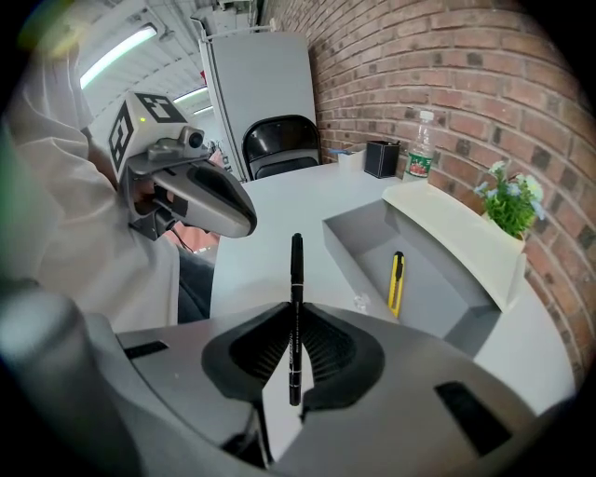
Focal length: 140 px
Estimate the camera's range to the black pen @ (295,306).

11 cm

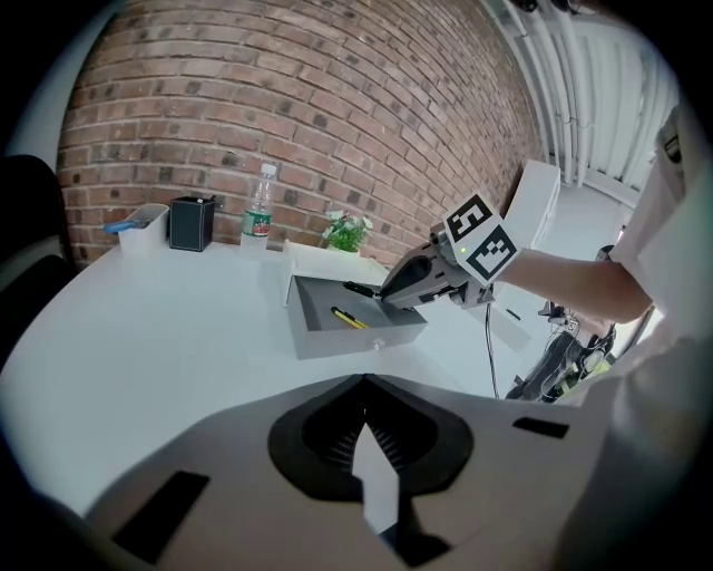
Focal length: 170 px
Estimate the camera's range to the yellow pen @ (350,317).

30 cm

